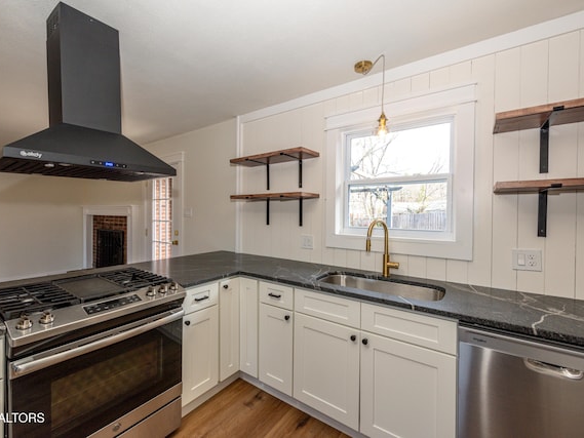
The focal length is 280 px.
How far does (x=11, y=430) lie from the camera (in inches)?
39.1

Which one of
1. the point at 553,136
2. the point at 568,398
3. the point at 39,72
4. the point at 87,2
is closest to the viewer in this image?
the point at 568,398

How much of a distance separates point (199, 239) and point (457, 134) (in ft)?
9.11

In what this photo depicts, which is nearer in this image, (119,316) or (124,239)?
(119,316)

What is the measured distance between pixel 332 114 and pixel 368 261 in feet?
3.98

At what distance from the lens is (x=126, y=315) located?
1312mm

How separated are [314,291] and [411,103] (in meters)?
1.44

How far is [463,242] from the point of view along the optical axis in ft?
5.80

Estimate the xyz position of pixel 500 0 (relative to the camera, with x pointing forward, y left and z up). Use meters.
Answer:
(1.39, -1.01, 1.06)

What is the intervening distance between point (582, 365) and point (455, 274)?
0.77 m

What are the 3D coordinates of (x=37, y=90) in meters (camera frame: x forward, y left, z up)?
(2.30, 2.21, 1.11)

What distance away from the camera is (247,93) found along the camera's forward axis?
7.85 feet

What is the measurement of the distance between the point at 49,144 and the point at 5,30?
37.7 inches

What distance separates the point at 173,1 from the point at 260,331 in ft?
6.70

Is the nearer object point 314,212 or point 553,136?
point 553,136

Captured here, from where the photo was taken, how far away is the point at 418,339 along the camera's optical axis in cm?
140

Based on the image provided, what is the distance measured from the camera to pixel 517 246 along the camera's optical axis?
5.36 feet

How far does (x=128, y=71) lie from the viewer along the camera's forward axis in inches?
77.9

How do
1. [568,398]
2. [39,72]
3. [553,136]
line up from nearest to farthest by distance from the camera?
1. [568,398]
2. [553,136]
3. [39,72]

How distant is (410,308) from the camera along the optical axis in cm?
140

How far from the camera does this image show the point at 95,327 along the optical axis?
1195 mm

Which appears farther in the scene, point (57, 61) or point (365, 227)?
point (365, 227)

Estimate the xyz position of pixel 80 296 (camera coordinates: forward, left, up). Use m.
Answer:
(1.31, 1.04, -0.38)
